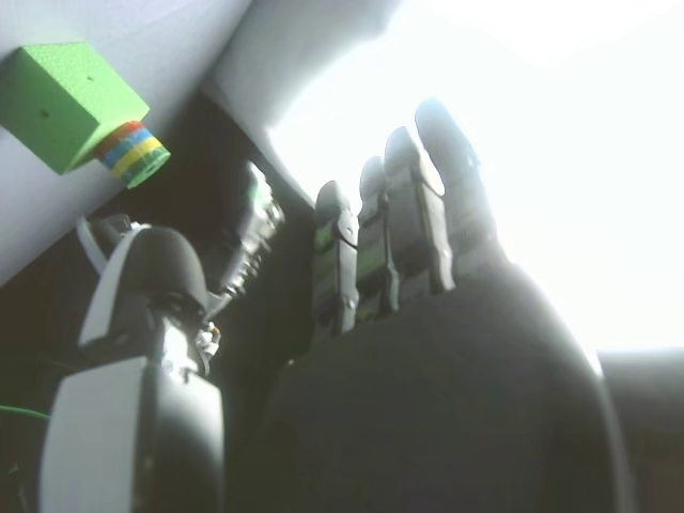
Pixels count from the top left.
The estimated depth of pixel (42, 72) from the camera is 21 cm.
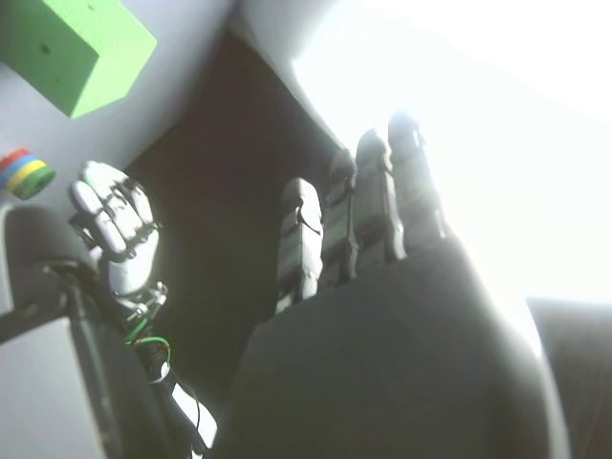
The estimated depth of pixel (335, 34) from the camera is 46 cm.
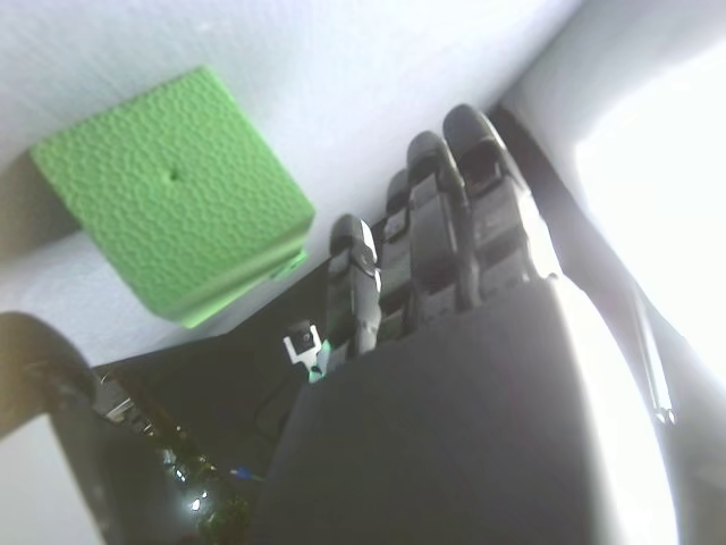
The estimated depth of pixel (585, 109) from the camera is 44 cm.
